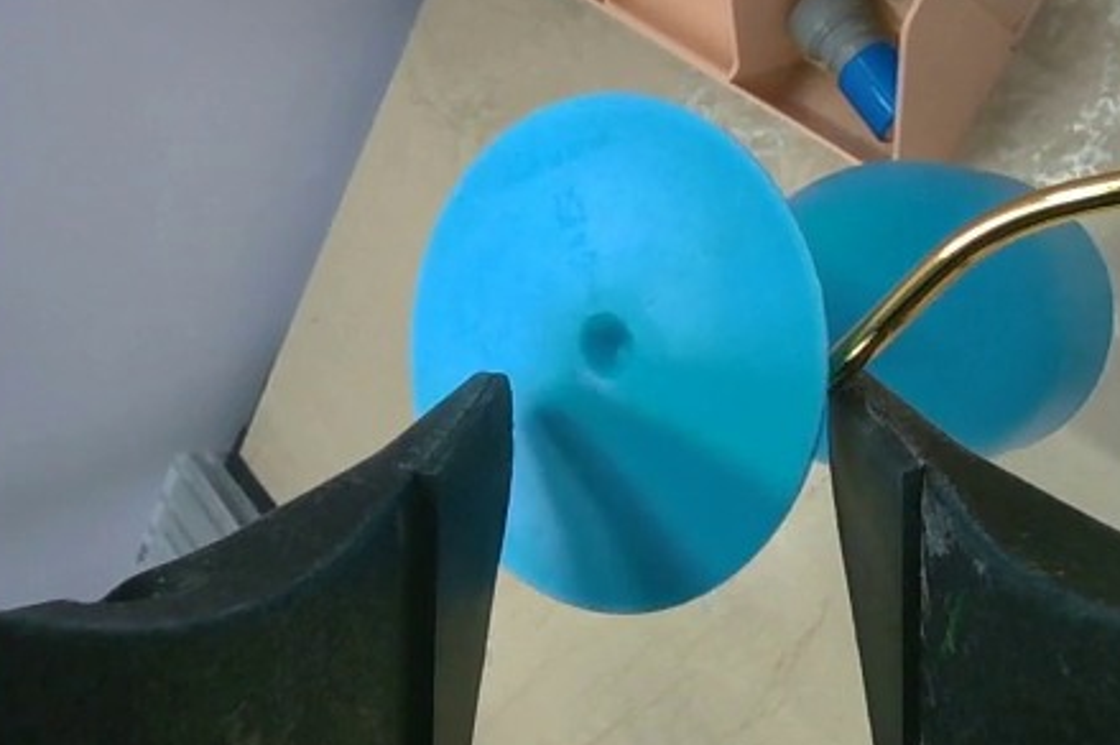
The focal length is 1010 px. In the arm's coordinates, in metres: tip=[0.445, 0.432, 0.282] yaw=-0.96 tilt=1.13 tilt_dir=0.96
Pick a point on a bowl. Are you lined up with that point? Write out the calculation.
Bowl: at (1003, 307)
Going straight down, the gripper lands at: (667, 387)
Offset right in the picture ~ 0.022 m
Offset up in the picture ~ 0.018 m
Picture right, in the arm's axes = (cos(yaw), sin(yaw)) = (cos(-0.96), sin(-0.96)) = (0.574, -0.819)
Picture up, in the arm's axes = (-sin(yaw), cos(yaw)) = (0.819, 0.574)
Move = offset right * picture right + offset up * picture up = 0.022 * (0.574, -0.819) + 0.018 * (0.819, 0.574) = (0.027, -0.008) m
Target = tip + move = (0.445, 0.432) + (0.027, -0.008) = (0.472, 0.424) m
Length of the move = sqrt(0.027**2 + (-0.008)**2) = 0.028 m
Lined up (within 0.02 m)? 0.028 >= 0.02, so no
